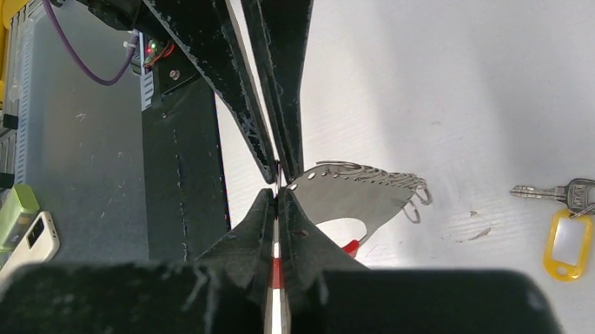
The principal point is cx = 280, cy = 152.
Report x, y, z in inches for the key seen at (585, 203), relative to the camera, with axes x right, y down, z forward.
(8.0, 1.3, 9.8)
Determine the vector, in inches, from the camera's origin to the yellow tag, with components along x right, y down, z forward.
(7.7, 2.2, 9.9)
